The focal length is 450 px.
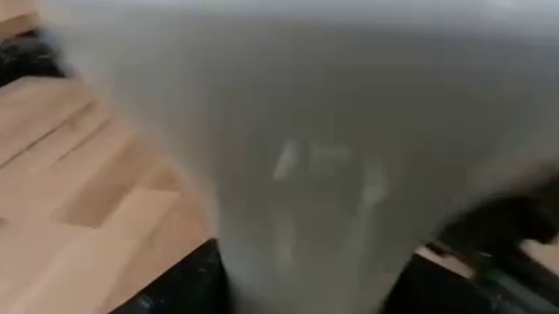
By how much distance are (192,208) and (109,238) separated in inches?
2.33

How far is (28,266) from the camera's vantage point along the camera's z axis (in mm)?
256

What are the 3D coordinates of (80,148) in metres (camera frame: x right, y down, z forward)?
(-0.178, -0.008, 0.388)

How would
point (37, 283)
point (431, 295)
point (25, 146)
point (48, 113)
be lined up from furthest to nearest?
point (48, 113) > point (25, 146) > point (37, 283) > point (431, 295)

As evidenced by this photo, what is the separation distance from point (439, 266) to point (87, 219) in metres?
0.27

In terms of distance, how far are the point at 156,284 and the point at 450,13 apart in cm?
6.1

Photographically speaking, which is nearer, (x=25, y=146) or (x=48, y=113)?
(x=25, y=146)

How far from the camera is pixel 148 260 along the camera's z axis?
262 mm

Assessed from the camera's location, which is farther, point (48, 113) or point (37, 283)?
point (48, 113)

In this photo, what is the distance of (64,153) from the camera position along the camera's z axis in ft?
1.24

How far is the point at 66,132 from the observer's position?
41.4 centimetres

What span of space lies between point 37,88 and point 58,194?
10.10 inches

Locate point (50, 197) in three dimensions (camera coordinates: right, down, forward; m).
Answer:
(-0.172, 0.030, 0.321)

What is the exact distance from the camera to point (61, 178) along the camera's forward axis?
34.4cm

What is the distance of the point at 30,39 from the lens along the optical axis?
62.4 centimetres

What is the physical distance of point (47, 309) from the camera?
0.746 feet

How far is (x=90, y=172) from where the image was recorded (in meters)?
0.35

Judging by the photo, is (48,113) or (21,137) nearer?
(21,137)

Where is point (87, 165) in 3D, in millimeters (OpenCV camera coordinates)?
(-159, 8, 359)

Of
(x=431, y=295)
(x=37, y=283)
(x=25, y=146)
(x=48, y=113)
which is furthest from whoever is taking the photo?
(x=48, y=113)

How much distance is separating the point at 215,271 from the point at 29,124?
0.42m

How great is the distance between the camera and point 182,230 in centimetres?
28.8

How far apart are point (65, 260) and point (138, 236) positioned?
4.6 centimetres
